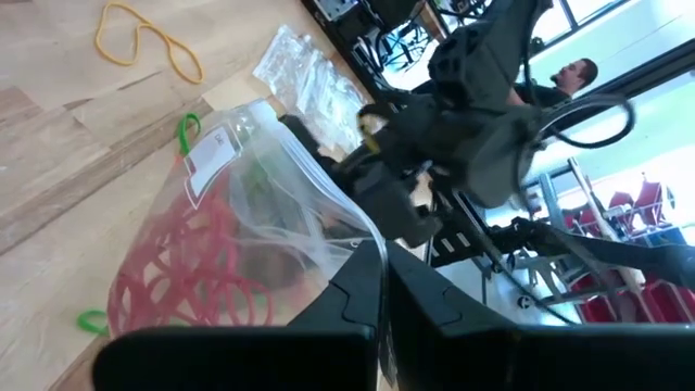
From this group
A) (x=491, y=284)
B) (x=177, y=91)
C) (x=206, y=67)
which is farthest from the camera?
(x=491, y=284)

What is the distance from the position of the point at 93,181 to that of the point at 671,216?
4.491 meters

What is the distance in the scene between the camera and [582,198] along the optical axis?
356.8 centimetres

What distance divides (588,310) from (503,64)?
4145 mm

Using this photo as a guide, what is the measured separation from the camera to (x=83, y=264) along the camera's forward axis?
22.9 centimetres

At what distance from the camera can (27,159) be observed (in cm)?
22.8

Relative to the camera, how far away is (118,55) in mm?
309

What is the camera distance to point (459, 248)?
86.0cm

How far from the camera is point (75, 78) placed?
0.891 feet

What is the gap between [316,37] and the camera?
619mm

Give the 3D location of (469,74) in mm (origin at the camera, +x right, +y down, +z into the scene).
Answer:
(89, -93, 262)

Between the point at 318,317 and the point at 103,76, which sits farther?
the point at 103,76

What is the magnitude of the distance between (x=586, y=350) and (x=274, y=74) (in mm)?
492

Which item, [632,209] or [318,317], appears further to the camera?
[632,209]

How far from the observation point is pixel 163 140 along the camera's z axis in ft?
1.017

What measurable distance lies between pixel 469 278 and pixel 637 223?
2006mm

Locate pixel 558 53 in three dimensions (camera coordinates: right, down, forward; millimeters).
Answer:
(2022, -1400, 3372)
